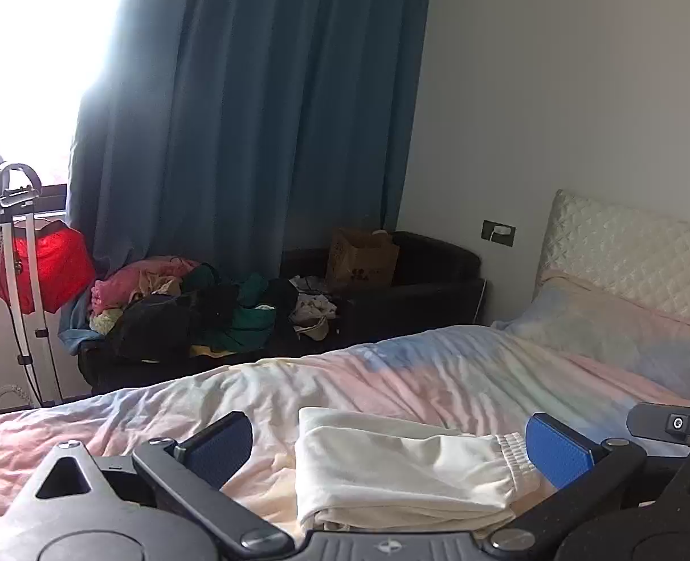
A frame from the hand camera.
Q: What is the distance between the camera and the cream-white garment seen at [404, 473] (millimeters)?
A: Around 605 mm.
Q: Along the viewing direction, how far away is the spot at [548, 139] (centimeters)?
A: Somewhere near 139.8 cm.
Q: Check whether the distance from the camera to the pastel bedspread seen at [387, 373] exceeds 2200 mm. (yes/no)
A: No.
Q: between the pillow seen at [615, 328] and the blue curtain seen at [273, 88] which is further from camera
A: The farther one is the blue curtain.
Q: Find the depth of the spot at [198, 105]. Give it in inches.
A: The depth is 59.2 in.
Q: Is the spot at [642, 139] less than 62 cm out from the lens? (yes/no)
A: No.
